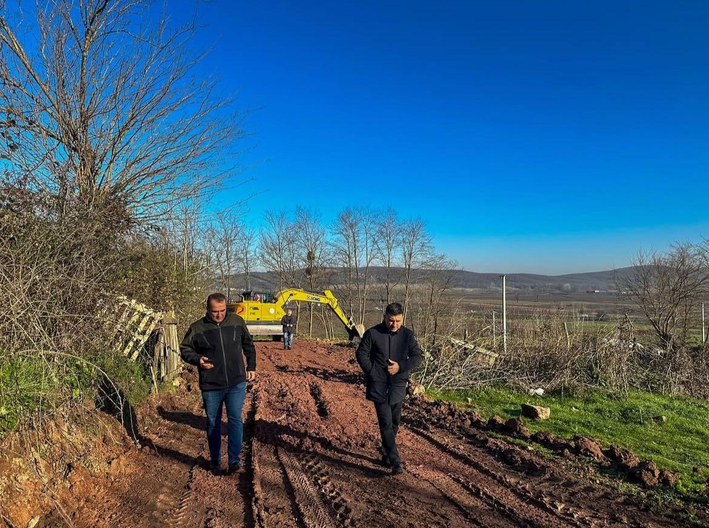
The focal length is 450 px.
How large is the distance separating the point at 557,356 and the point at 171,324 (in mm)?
9676

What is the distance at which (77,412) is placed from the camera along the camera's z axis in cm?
481

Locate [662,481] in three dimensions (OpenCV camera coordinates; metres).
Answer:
(3.53, 2.49, 5.17)

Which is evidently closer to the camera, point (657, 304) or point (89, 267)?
point (89, 267)

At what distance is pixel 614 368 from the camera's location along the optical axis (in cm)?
1194

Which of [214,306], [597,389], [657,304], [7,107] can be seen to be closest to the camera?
[214,306]

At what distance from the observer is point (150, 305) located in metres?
12.3

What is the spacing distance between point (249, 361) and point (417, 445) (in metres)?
2.68

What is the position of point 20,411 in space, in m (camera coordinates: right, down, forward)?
(-2.98, 1.32, 4.02)

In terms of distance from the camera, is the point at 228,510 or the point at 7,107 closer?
the point at 228,510

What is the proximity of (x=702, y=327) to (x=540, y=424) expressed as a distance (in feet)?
37.7

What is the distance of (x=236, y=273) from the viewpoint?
37375 mm

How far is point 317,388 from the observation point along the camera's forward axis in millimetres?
9305

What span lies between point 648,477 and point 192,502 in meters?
4.98

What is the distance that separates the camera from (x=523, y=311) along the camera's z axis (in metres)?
18.2

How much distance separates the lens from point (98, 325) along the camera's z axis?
5.73 meters

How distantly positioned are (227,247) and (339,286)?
12.0m

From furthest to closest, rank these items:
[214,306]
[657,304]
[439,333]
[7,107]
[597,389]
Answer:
1. [657,304]
2. [439,333]
3. [597,389]
4. [7,107]
5. [214,306]

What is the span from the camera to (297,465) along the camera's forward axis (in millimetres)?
5152

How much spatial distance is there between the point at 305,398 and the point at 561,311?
9.71m

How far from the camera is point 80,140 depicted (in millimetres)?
6922

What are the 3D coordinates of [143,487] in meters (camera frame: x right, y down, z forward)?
(-2.15, 2.28, 4.59)

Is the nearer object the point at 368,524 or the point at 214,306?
the point at 368,524
